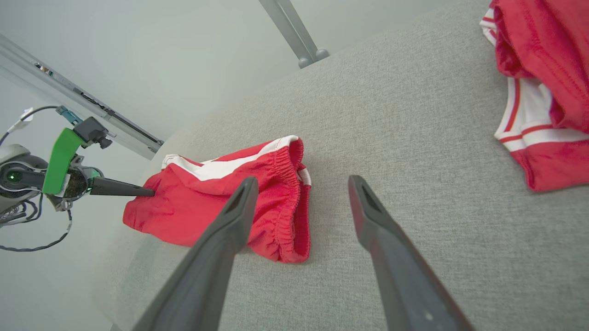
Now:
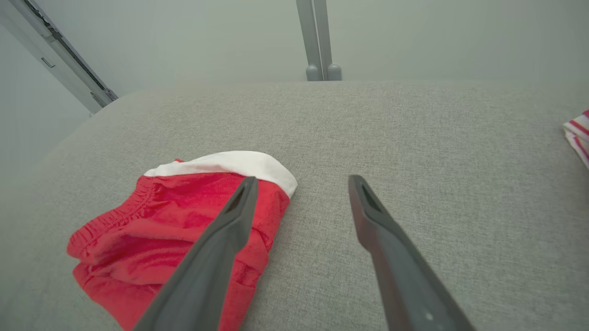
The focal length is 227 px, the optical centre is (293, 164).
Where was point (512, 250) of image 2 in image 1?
[425, 143]
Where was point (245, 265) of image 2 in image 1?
hidden
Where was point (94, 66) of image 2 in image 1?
[144, 126]
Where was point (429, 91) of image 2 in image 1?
[375, 43]
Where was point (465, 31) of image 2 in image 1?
out of view
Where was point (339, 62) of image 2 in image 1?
[323, 46]
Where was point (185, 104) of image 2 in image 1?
[204, 128]
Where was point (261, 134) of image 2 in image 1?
[253, 128]
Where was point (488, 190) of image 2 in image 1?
[410, 105]
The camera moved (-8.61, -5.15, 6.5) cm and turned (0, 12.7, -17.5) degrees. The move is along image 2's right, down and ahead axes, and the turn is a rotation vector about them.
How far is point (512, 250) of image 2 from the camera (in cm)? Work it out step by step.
Same point in image 1: (425, 143)
Lens distortion: too large to triangulate
Depth by eye ~ 15.6 cm
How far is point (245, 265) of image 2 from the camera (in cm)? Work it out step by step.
Same point in image 1: hidden, so can't triangulate
Depth by eye ~ 16.3 cm
